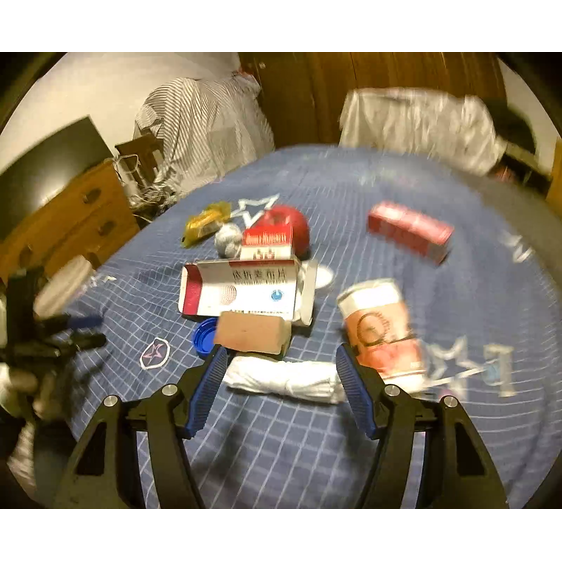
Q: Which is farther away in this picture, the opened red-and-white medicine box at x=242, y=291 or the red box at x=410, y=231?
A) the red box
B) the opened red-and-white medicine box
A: A
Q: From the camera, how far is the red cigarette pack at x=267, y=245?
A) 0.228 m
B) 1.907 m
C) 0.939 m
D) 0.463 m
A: A
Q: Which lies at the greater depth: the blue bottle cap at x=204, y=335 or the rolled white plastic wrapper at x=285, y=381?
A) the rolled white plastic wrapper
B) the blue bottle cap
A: B
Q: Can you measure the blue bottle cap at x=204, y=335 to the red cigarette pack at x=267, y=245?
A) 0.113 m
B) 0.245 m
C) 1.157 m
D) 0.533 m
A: A
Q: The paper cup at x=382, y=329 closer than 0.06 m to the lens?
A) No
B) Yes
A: A
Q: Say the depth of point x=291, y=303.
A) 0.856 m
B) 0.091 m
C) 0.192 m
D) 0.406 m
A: C
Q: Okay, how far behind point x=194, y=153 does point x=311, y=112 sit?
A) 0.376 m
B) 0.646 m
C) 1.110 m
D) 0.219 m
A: B
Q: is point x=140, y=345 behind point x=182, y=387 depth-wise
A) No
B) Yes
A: B
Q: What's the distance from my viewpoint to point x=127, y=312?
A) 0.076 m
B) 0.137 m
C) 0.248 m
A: C
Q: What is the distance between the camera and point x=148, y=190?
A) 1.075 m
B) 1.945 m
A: A
